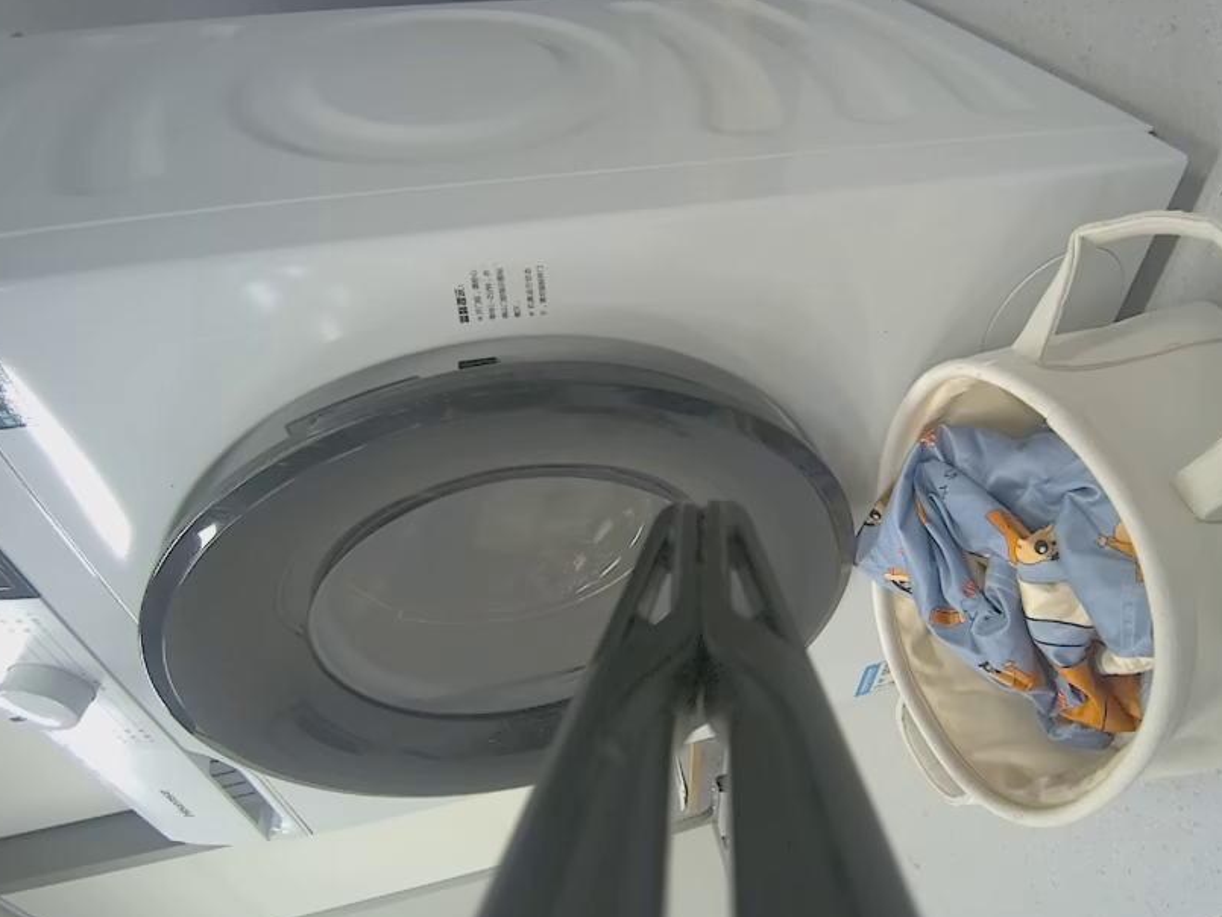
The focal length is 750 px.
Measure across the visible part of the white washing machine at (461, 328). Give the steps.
Actual size ≈ 65.6 cm
Edge pixels: (439, 8), (494, 788)
Size in the image = √((494 − 439)² + (788 − 8)²) = 782 px
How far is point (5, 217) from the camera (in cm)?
37.7
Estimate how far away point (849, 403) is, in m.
0.501
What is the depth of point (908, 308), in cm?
46.9
